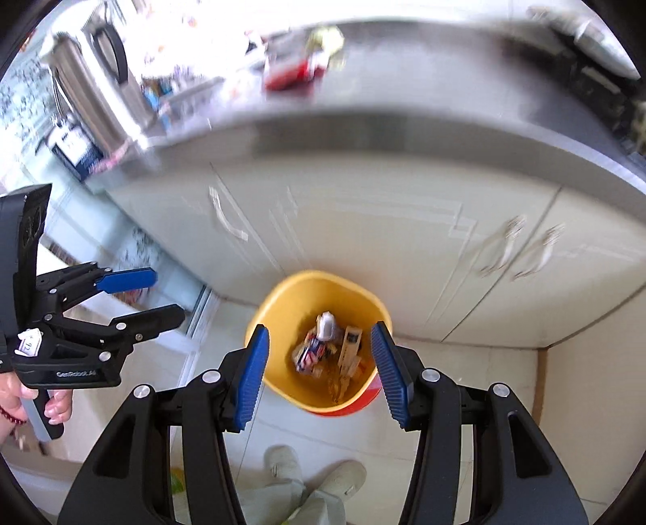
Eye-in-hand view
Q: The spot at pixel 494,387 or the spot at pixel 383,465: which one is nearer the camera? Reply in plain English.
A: The spot at pixel 494,387 is closest.
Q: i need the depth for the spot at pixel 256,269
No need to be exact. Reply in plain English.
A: Maybe 597 mm.
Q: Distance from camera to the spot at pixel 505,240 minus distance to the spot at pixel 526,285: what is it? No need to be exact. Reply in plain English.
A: Something like -62 mm.
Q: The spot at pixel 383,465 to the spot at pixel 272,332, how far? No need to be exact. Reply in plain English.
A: About 605 mm, straight-line.
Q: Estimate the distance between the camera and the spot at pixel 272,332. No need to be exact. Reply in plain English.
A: 452 mm, roughly.
